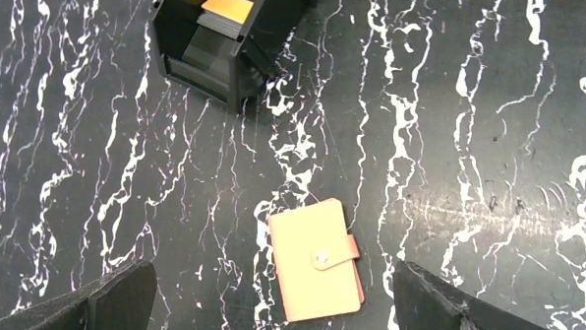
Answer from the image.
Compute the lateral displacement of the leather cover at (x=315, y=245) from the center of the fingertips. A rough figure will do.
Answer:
3 centimeters right
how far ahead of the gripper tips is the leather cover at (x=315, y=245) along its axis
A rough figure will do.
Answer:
about 16 centimeters
